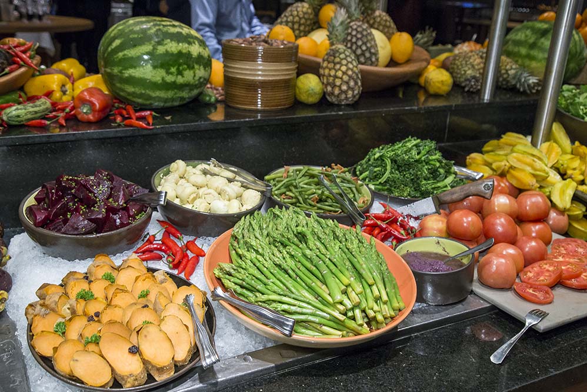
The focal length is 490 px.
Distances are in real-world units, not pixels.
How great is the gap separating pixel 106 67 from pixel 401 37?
6.40 ft

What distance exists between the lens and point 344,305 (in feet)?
4.89

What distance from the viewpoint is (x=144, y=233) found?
2.21 metres

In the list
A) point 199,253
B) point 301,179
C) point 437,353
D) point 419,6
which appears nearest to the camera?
point 437,353

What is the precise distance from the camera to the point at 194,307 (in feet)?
4.82

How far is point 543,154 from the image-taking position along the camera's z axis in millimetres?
2666

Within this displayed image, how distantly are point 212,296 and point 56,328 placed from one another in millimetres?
441

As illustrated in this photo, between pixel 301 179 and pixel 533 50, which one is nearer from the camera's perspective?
pixel 301 179

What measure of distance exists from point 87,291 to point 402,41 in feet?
8.86

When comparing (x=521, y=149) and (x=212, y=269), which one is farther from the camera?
(x=521, y=149)

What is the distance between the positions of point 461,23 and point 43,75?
6903 mm

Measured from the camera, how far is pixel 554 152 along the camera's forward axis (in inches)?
107

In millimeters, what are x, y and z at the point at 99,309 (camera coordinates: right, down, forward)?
(-569, 333, 1436)

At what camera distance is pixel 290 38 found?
323cm

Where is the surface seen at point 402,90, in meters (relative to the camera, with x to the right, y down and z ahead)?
(0.81, -0.78, 3.63)

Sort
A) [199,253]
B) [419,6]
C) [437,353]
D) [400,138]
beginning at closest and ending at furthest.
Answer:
[437,353], [199,253], [400,138], [419,6]

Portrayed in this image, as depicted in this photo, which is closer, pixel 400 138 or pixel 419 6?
pixel 400 138

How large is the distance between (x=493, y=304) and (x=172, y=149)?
1730 millimetres

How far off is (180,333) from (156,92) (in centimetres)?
165

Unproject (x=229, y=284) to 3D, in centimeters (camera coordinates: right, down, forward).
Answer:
(-21, 29, 159)

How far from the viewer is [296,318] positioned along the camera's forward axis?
4.84ft

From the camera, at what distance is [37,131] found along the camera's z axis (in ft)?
7.57

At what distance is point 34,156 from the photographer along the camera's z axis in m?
2.33
